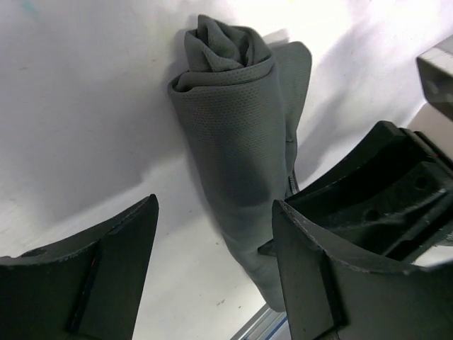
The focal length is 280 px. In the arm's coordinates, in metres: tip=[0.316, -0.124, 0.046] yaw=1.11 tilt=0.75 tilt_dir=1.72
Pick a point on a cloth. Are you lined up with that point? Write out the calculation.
Cloth: at (238, 99)
Where the gripper would land if it went straight down: (178, 175)
Error right in the picture ≈ 0.010 m
Error up in the picture ≈ 0.056 m
Picture right, in the arm's axes = (cos(yaw), sin(yaw)) = (cos(1.11), sin(1.11)) = (0.445, 0.896)
Picture up, in the arm's axes = (-sin(yaw), cos(yaw)) = (-0.896, 0.445)
Move = error right * picture right + error up * picture up = 0.010 * (0.445, 0.896) + 0.056 * (-0.896, 0.445) = (-0.046, 0.034) m
New position = tip + move = (0.316, -0.124) + (-0.046, 0.034) = (0.270, -0.090) m
Distance to move = sqrt((-0.046)^2 + 0.034^2) = 0.057 m
Lined up (within 0.02 m)? 0.057 >= 0.02, so no
